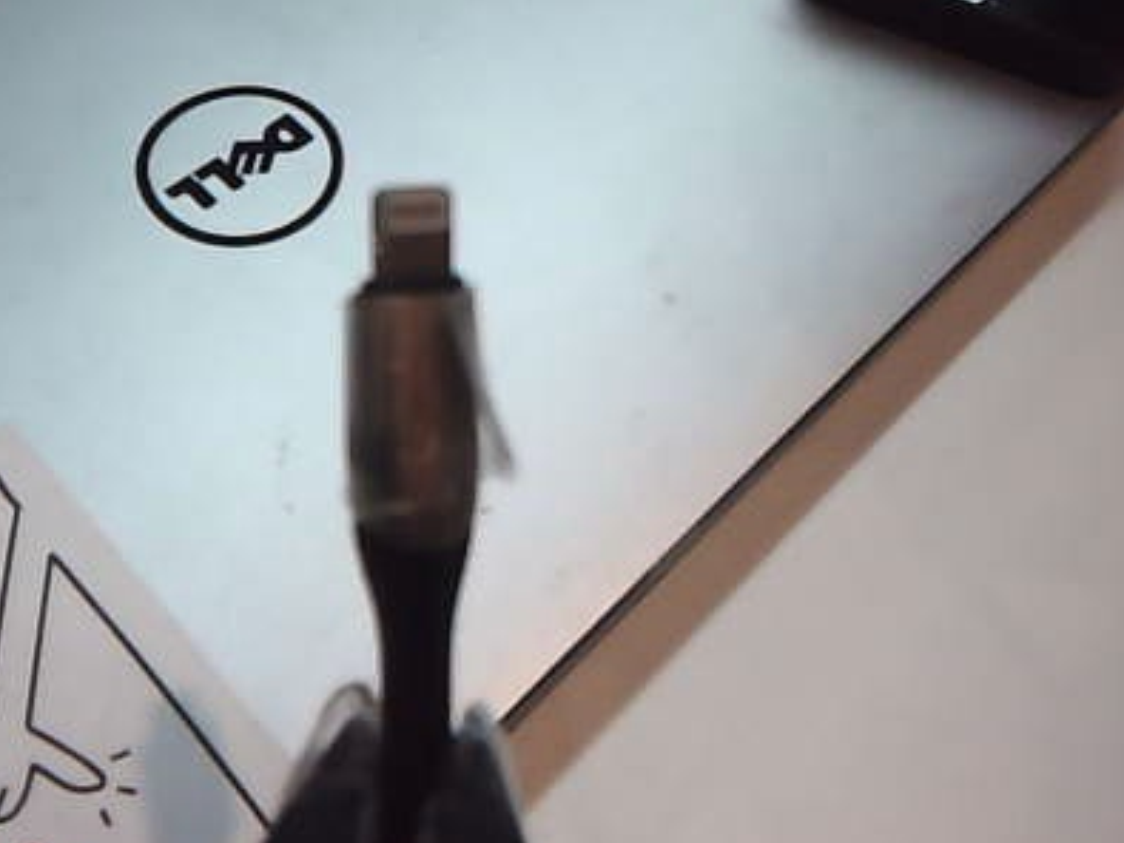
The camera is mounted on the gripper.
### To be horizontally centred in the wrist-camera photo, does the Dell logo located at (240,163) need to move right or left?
right

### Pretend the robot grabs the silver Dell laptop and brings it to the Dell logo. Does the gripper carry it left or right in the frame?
right

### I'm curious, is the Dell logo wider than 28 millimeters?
Yes.

